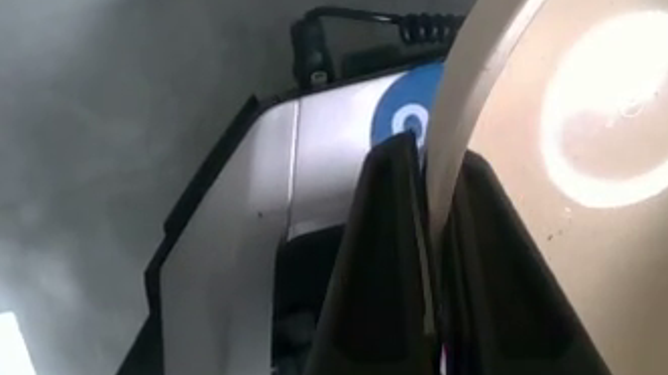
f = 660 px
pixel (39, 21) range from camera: 598 millimeters.
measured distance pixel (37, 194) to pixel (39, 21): 162 millimeters.
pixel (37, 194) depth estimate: 639 millimeters.
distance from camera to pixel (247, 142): 435 millimeters.
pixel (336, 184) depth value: 453 millimeters.
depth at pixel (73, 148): 633 millimeters.
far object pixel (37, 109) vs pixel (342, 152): Pixel (37, 109).
